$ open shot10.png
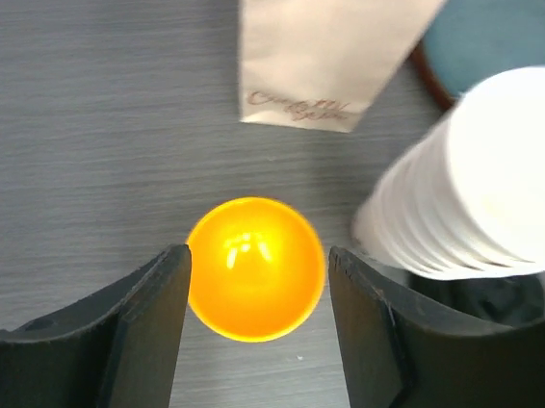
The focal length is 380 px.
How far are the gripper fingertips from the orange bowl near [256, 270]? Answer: approx. 188 millimeters
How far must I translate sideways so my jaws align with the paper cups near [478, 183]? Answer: 92 millimeters to the right
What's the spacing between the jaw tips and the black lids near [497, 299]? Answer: approx. 235 millimeters
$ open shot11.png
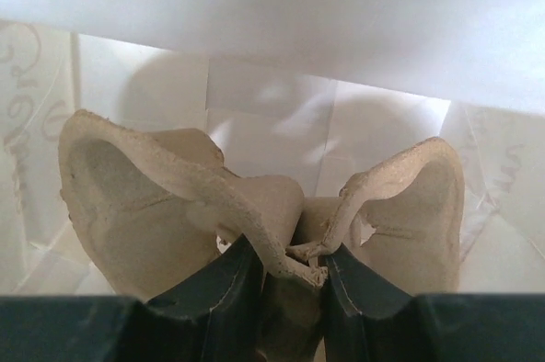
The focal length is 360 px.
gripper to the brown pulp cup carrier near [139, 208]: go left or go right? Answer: left
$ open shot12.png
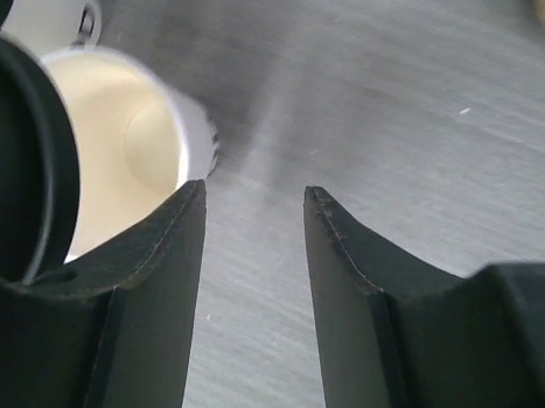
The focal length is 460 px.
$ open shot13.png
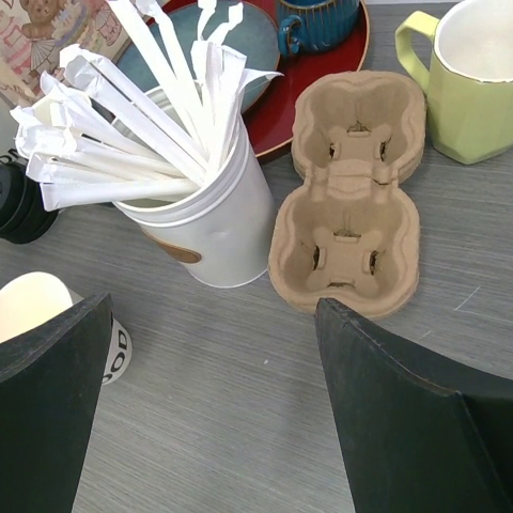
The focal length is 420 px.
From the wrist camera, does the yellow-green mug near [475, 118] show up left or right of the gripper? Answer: right
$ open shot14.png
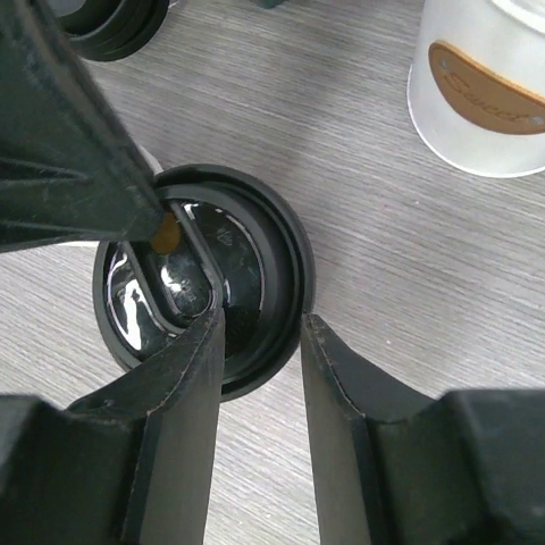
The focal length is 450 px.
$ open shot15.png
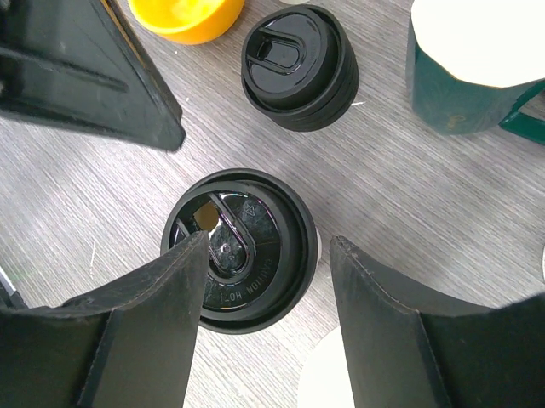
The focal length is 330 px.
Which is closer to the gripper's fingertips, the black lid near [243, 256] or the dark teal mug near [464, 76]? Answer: the black lid
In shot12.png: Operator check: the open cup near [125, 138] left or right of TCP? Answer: left
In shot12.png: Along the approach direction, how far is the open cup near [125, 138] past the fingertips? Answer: approx. 112 millimeters
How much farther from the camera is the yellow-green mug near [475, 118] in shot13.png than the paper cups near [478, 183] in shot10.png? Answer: 142 millimeters
